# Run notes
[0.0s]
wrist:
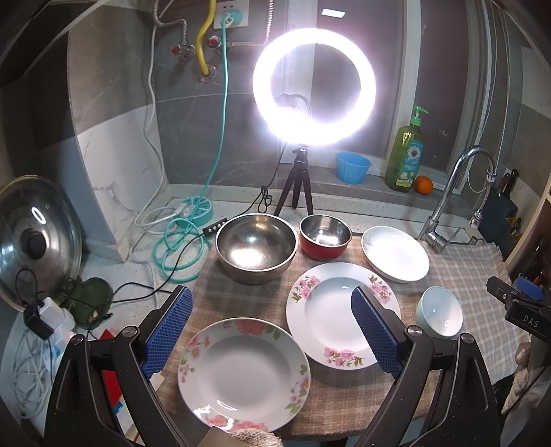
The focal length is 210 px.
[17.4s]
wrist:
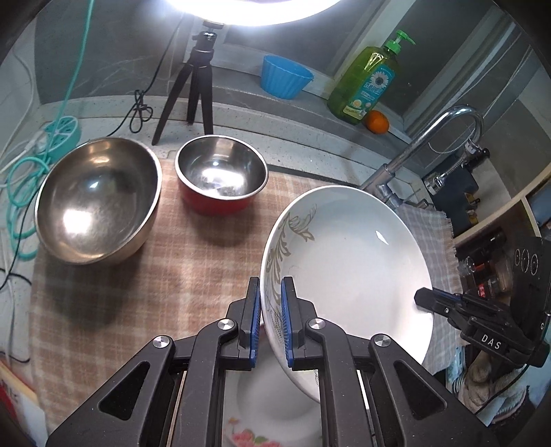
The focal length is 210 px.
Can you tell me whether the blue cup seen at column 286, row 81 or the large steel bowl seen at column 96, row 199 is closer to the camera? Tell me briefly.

The large steel bowl, by the look of it.

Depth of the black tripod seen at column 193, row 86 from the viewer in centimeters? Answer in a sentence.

Its depth is about 26.4 cm.

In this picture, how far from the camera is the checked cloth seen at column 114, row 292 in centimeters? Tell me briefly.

17.0 cm.

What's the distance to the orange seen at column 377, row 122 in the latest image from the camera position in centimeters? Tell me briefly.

45.7 cm from the camera.

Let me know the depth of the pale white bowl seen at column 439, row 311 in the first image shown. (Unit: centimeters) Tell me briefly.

About 29.4 cm from the camera.

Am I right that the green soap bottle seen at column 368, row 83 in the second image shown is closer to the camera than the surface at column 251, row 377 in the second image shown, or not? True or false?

false

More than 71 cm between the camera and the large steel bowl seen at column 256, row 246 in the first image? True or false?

false

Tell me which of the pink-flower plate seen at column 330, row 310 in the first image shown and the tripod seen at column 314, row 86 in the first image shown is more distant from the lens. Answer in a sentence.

The tripod is farther.

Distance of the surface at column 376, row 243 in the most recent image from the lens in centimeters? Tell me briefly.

Approximately 19.0 cm.

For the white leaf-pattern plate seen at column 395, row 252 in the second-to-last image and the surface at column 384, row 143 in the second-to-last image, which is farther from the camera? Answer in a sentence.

I think the surface at column 384, row 143 in the second-to-last image.

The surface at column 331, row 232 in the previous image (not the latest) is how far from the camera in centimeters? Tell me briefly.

About 46.2 cm.

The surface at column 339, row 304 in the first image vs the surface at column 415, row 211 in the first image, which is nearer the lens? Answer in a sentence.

The surface at column 339, row 304 in the first image is closer.

